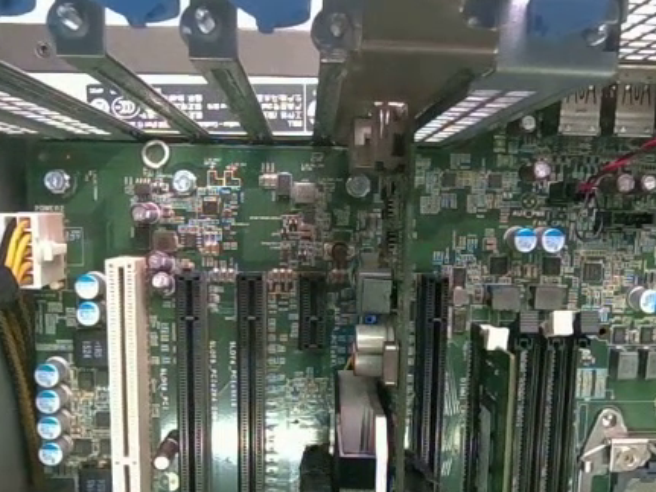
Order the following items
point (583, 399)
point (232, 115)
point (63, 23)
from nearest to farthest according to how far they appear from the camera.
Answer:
point (63, 23), point (232, 115), point (583, 399)

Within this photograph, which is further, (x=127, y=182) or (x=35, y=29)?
(x=127, y=182)

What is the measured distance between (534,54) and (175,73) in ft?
0.203

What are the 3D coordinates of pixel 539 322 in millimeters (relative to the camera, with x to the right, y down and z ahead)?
(70, 25, 195)

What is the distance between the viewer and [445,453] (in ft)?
0.684

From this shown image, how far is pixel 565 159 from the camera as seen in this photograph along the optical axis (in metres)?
0.205

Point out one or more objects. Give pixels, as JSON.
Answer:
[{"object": "gpu", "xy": [364, 419]}]

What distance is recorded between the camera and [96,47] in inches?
3.72

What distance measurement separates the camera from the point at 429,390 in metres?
0.204

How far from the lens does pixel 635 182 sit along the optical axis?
7.77 inches

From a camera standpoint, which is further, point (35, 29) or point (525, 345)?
point (525, 345)

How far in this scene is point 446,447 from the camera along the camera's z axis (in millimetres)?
208

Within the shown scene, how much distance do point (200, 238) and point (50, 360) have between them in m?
0.065

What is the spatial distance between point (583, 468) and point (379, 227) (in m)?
0.115

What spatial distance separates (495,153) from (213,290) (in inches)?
4.19

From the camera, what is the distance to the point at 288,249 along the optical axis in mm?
204

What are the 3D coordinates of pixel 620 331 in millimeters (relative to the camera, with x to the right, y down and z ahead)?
(104, 30, 209)

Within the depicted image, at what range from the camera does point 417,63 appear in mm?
102
